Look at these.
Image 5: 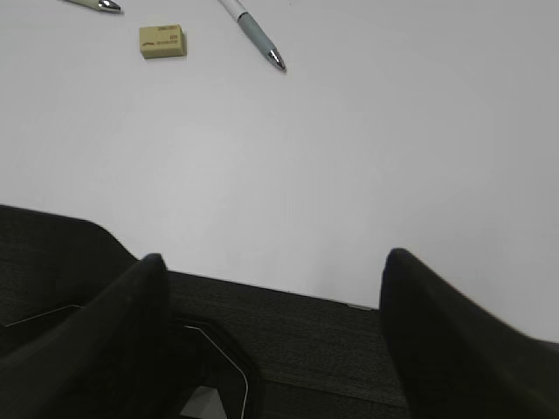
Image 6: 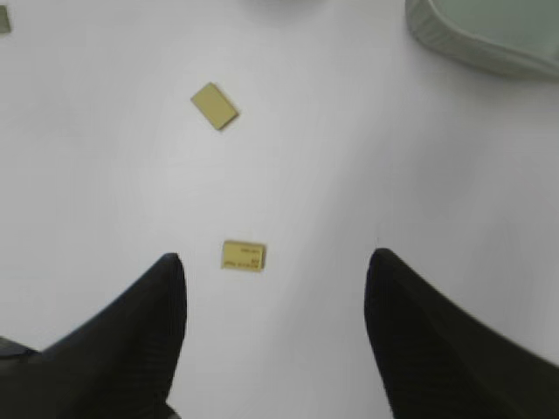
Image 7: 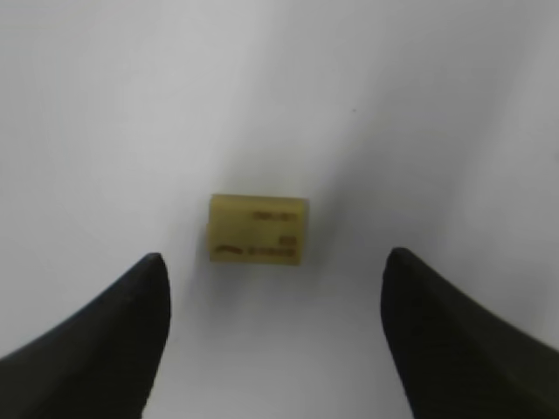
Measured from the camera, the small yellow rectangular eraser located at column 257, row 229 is 14.1 cm away.
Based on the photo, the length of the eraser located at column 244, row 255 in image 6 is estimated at 3.3 cm.
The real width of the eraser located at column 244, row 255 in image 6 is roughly 2.3 cm.
